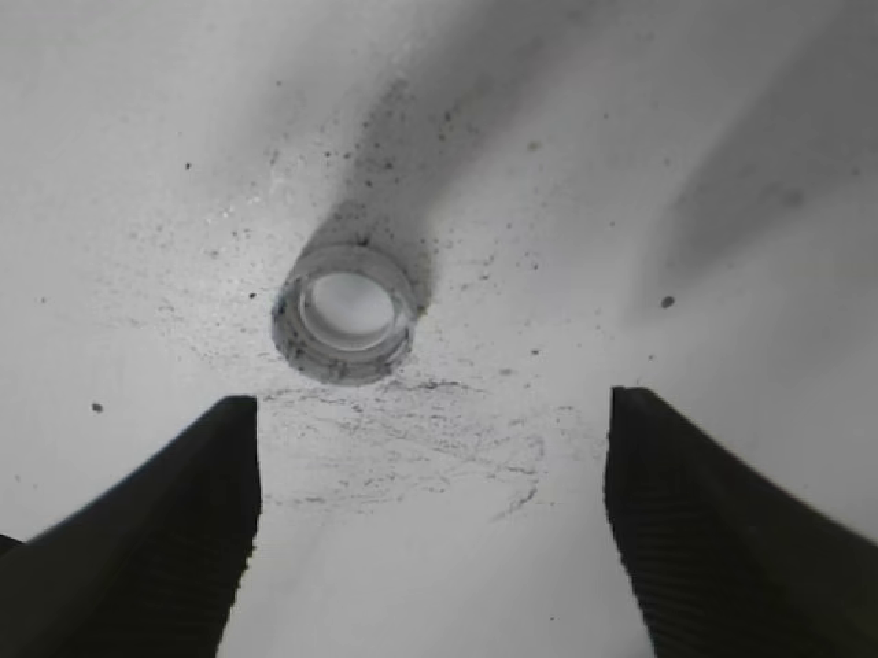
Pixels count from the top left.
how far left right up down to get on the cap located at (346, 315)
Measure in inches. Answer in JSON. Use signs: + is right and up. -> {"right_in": -0.7, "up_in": 0.4}
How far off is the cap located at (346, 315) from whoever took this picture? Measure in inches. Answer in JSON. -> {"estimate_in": 5.8}
